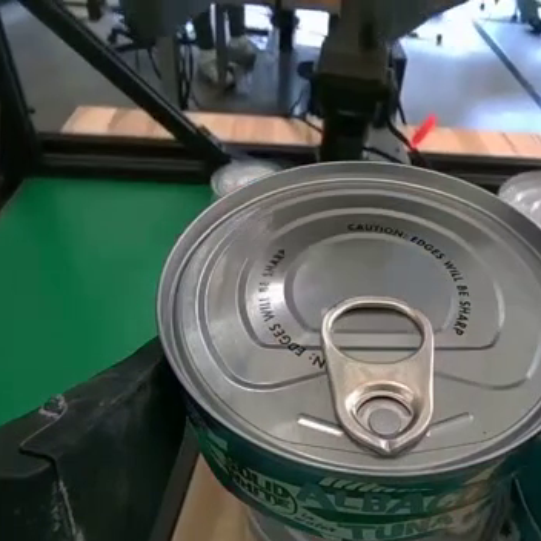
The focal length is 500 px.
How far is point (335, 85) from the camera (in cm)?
50.3
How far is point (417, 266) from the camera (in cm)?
10.5
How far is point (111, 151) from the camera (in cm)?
58.3
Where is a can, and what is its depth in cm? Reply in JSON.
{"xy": [358, 263], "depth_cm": 10.5}
